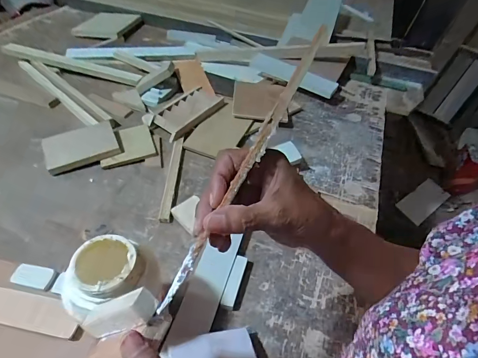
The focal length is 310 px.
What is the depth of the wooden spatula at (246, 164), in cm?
21.7
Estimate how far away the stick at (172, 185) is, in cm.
61.1
